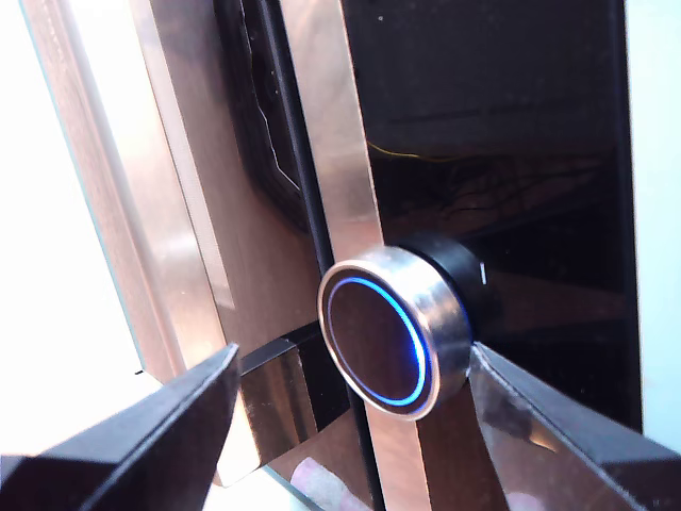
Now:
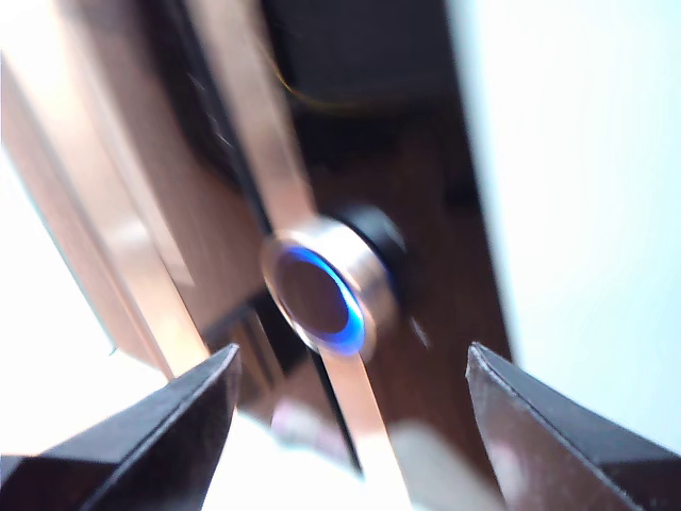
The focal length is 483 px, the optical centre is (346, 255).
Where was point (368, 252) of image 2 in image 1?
[445, 288]
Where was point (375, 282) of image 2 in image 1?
[447, 323]
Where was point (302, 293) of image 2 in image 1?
[358, 330]
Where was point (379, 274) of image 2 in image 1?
[454, 314]
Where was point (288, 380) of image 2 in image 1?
[321, 432]
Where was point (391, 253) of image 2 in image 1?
[471, 296]
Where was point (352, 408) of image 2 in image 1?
[393, 476]
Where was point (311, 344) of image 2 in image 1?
[359, 392]
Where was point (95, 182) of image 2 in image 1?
[150, 183]
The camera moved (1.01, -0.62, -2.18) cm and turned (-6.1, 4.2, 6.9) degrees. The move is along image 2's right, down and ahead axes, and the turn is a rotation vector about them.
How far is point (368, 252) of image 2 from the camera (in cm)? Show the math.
In image 1: (445, 288)
Lens distortion: small
Without the rotation = (445, 288) rotated by (6.1, -4.2, -6.9) degrees = (409, 227)
Shift in x = 409 - 368 = 41 px
Pixels from centre = 409 - 346 = 63 px
Depth = (focal length * move right - pixels from centre * move ahead) / shift = (483 * 1.01 - 63 * (-2.18)) / 41 = (487.83 - (-137.34)) / 41 = 625.17 / 41 = 15.2 cm
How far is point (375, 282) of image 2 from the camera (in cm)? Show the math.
In image 1: (447, 323)
Lens distortion: small
Without the rotation = (447, 323) rotated by (6.1, -4.2, -6.9) degrees = (414, 260)
Shift in x = 414 - 375 = 39 px
Pixels from centre = 414 - 346 = 68 px
Depth = (focal length * move right - pixels from centre * move ahead) / shift = (483 * 1.01 - 68 * (-2.18)) / 39 = (487.83 - (-148.24)) / 39 = 636.07 / 39 = 16.3 cm
